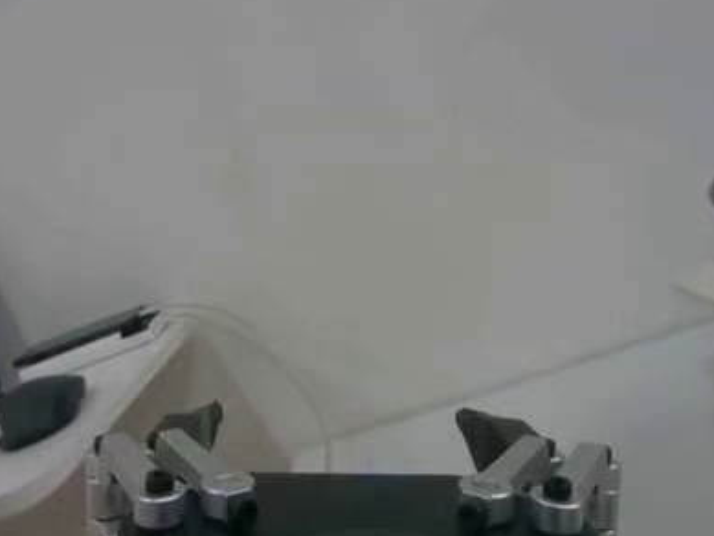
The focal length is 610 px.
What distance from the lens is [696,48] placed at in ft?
2.081

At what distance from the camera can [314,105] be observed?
67.1cm

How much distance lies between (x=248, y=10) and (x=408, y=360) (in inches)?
17.09

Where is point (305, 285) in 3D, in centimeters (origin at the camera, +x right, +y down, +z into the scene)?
(-6.2, 2.1, 71.5)

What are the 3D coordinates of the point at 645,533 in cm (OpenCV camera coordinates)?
(20.4, 18.8, 44.0)

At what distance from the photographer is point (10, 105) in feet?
2.280

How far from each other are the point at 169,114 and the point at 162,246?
156mm

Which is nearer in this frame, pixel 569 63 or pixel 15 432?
pixel 15 432

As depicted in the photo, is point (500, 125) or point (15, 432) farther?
point (500, 125)

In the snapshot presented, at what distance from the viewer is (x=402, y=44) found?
651mm

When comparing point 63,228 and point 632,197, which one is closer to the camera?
point 632,197

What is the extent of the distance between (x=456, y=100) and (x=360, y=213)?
0.524 ft

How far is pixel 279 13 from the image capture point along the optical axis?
2.143 ft

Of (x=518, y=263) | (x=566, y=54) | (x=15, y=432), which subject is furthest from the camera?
(x=518, y=263)

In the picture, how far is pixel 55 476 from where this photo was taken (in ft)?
1.364

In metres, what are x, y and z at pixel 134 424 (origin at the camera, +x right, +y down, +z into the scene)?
(-0.290, 0.204, 0.766)

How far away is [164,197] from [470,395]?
431 mm

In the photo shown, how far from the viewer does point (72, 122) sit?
2.277 feet

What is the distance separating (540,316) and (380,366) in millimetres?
192

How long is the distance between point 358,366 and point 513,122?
32.6 centimetres

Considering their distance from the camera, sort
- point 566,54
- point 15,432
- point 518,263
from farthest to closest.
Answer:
point 518,263 → point 566,54 → point 15,432

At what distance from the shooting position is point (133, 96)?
2.239 feet

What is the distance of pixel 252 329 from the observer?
73.1 centimetres
